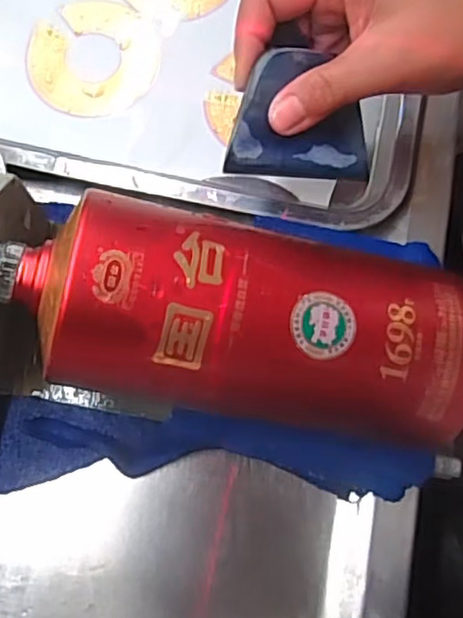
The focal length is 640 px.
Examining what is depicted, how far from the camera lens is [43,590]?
0.346 meters

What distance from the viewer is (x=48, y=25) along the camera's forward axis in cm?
40.0

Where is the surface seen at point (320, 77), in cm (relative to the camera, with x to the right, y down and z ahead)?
(4.0, -10.5, 28.5)

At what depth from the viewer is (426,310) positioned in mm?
268

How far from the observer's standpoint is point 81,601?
0.346 m

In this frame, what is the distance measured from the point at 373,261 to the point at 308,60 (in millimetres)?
99

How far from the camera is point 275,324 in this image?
0.249 meters

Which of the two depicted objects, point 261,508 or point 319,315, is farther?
point 261,508

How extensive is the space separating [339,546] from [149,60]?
0.308m

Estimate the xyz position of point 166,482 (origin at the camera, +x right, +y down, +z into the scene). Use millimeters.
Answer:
(-37, 95, 358)

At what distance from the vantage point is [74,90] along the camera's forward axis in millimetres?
392

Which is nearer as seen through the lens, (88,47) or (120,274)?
(120,274)

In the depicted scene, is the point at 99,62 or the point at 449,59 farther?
the point at 99,62

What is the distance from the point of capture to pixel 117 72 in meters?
0.395

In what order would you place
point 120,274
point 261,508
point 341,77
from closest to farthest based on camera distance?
point 120,274 < point 341,77 < point 261,508

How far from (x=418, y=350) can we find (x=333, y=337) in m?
0.036

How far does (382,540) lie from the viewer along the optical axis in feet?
1.158

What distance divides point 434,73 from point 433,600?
663mm

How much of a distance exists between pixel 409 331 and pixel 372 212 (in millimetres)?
126

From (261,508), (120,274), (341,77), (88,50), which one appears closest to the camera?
(120,274)

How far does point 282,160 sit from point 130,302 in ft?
0.387

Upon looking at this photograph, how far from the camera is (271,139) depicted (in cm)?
29.9

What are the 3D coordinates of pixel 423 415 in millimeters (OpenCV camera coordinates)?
(78, 43, 273)
